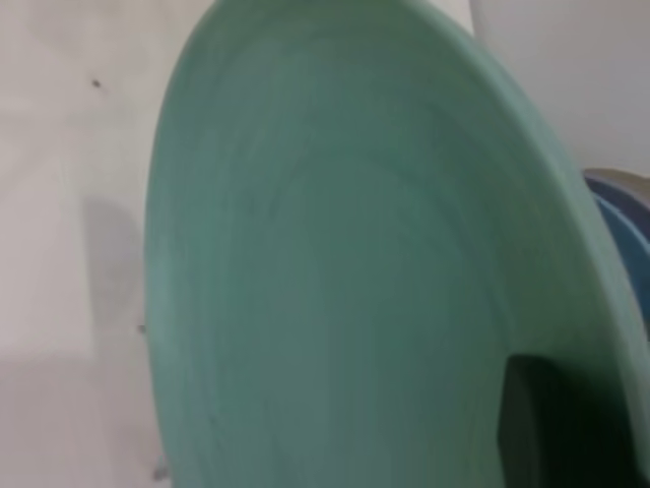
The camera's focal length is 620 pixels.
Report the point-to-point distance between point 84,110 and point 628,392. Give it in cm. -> 34.0
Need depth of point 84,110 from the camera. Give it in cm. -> 36.8
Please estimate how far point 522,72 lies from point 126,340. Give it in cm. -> 44.4
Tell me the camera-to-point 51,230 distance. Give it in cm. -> 35.0
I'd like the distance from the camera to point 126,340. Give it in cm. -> 36.4
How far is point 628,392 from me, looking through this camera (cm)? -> 10.9
